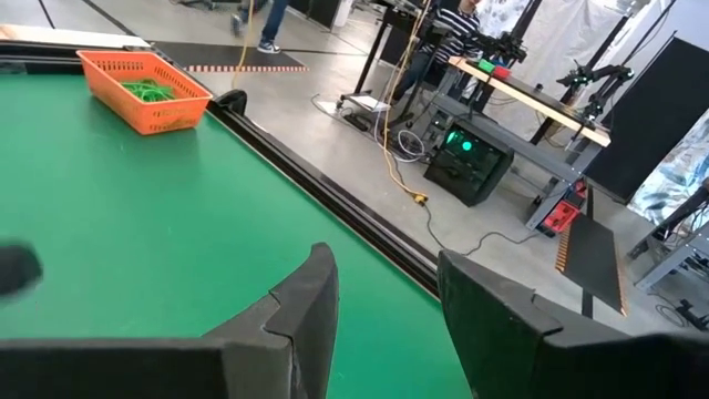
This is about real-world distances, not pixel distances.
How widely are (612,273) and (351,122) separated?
2403mm

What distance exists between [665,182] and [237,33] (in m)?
5.063

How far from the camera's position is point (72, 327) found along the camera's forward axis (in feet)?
0.893

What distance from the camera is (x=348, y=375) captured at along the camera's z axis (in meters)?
0.328

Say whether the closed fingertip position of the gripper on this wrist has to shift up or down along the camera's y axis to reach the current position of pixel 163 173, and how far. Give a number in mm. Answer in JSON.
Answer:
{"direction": "up", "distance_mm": 54}

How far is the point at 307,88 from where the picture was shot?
11.559 ft

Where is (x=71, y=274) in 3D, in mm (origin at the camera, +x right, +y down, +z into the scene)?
(-247, 63, 305)

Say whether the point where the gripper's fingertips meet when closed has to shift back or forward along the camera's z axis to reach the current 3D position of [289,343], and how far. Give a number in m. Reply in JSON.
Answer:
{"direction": "back", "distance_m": 0.053}

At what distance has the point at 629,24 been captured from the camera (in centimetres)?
328.9

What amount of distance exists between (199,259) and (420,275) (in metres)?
0.270

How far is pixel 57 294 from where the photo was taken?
287mm

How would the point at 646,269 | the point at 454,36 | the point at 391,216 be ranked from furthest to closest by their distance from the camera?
the point at 646,269, the point at 454,36, the point at 391,216

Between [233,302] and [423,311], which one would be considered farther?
[423,311]

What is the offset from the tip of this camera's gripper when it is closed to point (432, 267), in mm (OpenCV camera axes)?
(88, 71, 374)

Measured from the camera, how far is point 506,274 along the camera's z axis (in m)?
2.151

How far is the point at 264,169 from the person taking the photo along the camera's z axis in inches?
21.62

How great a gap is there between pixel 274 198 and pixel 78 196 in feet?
0.712

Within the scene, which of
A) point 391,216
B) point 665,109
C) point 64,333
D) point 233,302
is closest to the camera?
point 64,333

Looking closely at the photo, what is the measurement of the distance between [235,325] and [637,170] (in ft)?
16.388

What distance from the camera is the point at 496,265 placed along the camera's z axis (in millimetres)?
2193

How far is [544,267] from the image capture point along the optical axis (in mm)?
2383

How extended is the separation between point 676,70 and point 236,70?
422.0 cm

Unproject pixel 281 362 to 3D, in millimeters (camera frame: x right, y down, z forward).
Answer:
(-11, 24, 52)

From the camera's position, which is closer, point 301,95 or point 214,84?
point 214,84

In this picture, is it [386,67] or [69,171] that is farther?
[386,67]

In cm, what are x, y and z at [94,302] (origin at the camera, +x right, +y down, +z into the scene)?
(-21.9, 8.3, 29.4)

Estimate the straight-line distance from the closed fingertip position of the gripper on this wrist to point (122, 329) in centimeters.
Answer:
27.9
